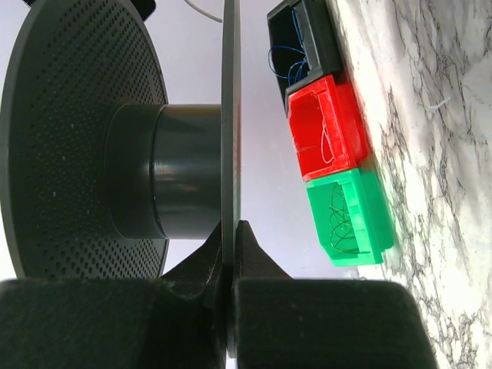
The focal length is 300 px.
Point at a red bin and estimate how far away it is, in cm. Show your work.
Pixel: (325, 121)
Edges: (315, 81), (338, 171)
Apparent size = √((338 - 315)² + (171 - 81)²) = 93 px
Actual size ≈ 12.0 cm
Distance = focal length × actual size / apparent size = 300 × 12.0 / 93 = 38.7 cm
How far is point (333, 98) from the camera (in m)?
0.376
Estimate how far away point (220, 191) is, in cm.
14.7
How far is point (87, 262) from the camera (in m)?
0.128
